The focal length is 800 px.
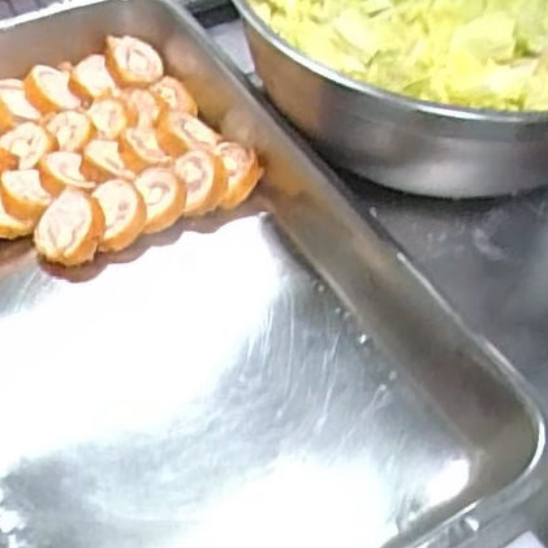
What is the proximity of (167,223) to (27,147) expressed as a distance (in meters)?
0.137

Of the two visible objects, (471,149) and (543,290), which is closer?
(471,149)

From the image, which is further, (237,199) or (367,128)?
(237,199)

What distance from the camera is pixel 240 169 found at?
0.618 m

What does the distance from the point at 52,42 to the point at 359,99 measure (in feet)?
1.047

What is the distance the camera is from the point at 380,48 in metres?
0.584

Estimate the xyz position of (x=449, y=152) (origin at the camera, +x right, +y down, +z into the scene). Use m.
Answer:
(0.119, -0.082, 0.537)

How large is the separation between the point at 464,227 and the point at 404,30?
162mm

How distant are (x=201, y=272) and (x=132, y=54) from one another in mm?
223

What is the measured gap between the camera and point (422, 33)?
0.618m

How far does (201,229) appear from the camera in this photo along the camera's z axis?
61.8 cm

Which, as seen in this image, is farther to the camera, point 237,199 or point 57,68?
point 57,68

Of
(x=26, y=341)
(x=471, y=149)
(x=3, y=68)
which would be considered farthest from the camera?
(x=3, y=68)

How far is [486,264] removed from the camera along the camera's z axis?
0.620m

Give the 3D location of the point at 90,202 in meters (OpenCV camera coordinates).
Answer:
(-0.131, -0.051, 0.572)

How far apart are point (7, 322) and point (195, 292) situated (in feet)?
0.452

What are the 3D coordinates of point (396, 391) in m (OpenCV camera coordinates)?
(0.079, 0.075, 0.519)

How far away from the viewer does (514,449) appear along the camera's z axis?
456mm

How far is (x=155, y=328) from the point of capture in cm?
60.3

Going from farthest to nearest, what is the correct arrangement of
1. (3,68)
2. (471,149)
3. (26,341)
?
(3,68) → (26,341) → (471,149)

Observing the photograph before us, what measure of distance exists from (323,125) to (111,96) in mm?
198

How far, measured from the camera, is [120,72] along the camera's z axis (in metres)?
0.684

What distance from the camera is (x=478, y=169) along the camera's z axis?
21.99 inches
